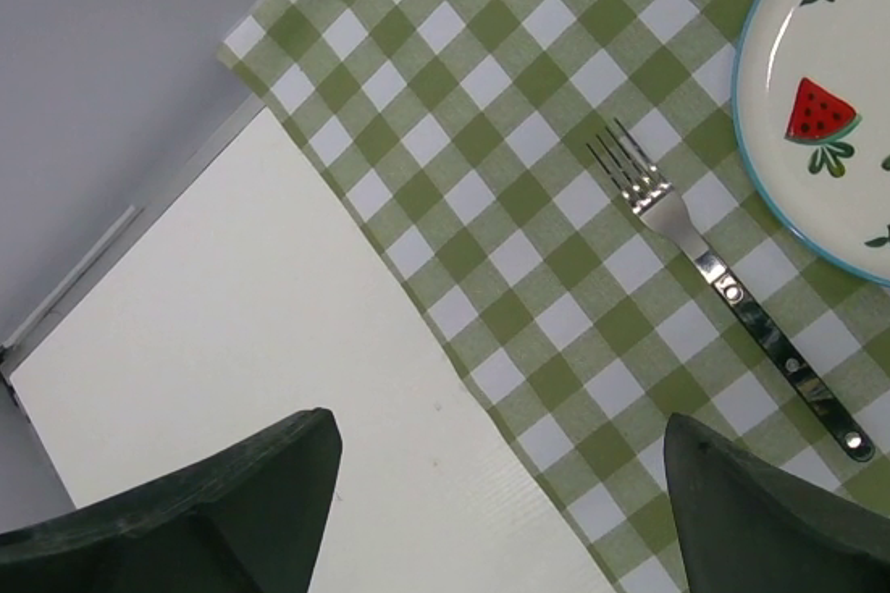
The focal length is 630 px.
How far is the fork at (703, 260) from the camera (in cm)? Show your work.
Physical size ≈ 22.2 cm
Opposite edges: (598, 133), (868, 459)
Apparent size = √((868 - 598)² + (459 - 133)²) = 423 px
Depth = focal length × physical size / apparent size = 630 × 22.2 / 423 = 33.1 cm
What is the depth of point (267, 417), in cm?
42.2
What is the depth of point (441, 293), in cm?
38.4
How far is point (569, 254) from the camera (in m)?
0.360
